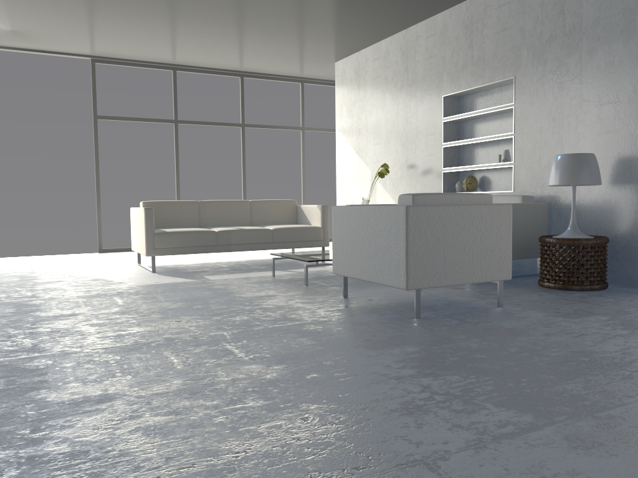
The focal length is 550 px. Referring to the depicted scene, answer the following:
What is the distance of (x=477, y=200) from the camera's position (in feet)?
10.2

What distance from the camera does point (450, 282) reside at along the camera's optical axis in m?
2.97

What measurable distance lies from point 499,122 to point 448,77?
0.70 metres

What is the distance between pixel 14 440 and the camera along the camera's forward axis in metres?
1.45

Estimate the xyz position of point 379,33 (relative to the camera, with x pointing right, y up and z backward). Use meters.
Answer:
(0.68, 2.30, -6.20)

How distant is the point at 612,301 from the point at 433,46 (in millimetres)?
3359

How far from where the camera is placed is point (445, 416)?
1.58 metres

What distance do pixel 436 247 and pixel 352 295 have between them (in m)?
0.90

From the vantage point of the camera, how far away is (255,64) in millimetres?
7486

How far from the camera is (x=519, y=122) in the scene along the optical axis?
4.70 metres

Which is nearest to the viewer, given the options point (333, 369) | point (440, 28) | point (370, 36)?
point (333, 369)

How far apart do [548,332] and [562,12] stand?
2.91 m

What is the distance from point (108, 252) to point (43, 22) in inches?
112

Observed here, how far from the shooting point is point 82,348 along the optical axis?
7.79ft

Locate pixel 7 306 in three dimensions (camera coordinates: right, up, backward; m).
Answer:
(-1.92, -0.42, -3.41)

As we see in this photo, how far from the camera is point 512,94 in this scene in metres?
5.03

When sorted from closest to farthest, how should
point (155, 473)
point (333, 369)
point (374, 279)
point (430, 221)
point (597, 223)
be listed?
point (155, 473)
point (333, 369)
point (430, 221)
point (374, 279)
point (597, 223)

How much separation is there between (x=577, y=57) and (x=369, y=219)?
2344 mm

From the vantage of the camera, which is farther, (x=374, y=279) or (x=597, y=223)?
(x=597, y=223)

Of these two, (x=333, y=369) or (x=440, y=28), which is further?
(x=440, y=28)

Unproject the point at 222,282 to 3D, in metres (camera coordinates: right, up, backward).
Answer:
(-0.76, -0.34, -4.31)

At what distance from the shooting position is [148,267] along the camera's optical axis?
17.3ft

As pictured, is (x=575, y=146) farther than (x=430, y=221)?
Yes
